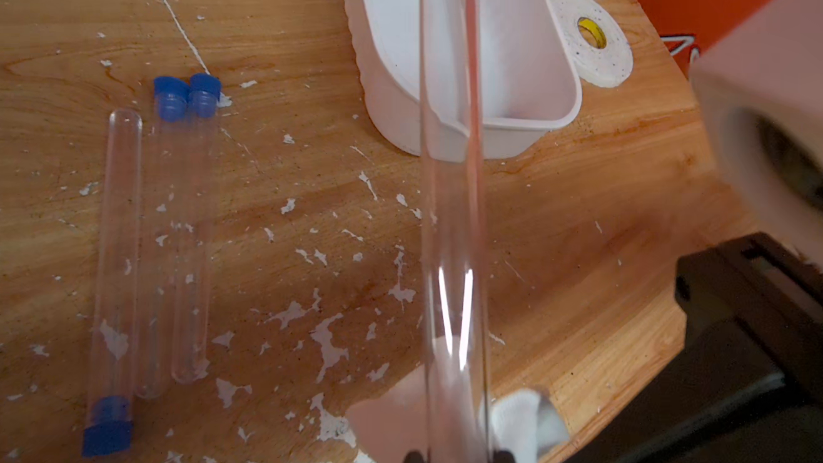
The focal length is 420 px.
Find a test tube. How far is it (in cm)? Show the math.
Position in the image: (117, 277)
Edge pixels: (105, 455), (131, 109)
Apparent span = sqrt((131 - 105)**2 + (455 - 109)**2) = 347 px
True span ~ 16.4 cm
Distance = focal length * true span / apparent span = 420 * 16.4 / 347 = 19.9 cm
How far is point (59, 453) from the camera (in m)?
0.172
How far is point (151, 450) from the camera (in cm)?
18.5
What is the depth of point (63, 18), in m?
0.236
